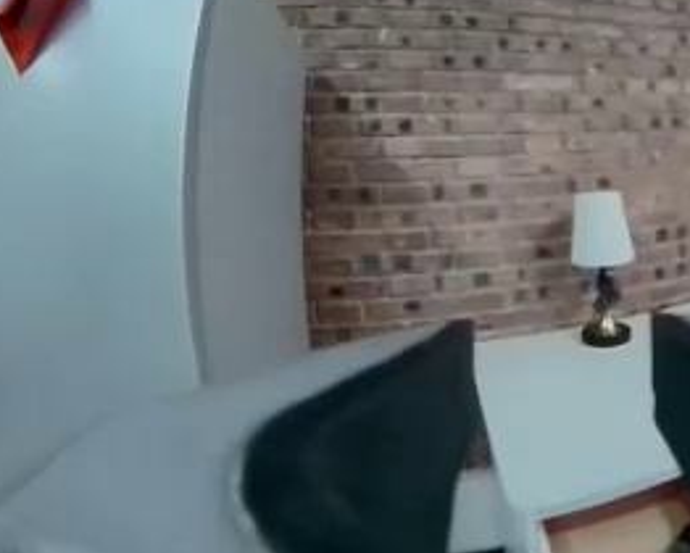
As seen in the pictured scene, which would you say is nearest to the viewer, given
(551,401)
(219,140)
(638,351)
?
(219,140)

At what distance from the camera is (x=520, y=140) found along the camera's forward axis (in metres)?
0.93

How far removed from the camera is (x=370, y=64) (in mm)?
959

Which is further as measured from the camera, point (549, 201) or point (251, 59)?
point (549, 201)

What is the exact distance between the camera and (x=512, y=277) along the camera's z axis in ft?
3.30

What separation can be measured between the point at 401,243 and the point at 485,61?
1.733 ft

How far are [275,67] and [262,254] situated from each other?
1.087ft

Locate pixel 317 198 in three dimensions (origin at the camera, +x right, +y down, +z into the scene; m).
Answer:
(-0.073, -0.188, 1.054)

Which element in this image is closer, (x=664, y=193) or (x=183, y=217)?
(x=183, y=217)

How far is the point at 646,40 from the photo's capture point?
2.541 ft

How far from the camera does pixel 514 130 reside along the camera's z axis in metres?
0.92

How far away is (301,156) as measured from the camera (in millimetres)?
966

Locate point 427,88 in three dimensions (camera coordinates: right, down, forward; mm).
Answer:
(184, -471, 943)

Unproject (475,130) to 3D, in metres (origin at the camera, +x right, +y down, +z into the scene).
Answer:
(0.313, -0.363, 0.942)

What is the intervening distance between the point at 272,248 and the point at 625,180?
35.45 inches

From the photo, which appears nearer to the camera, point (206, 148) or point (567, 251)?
point (206, 148)

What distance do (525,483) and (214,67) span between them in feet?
2.23

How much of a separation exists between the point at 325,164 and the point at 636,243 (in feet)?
2.88

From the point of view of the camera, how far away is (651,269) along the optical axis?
3.057ft

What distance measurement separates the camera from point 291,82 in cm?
83.1

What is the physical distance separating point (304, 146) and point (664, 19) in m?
1.14

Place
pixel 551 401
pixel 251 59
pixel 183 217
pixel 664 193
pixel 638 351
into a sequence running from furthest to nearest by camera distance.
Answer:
pixel 664 193 > pixel 638 351 > pixel 551 401 > pixel 251 59 > pixel 183 217

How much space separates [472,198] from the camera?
98.1cm
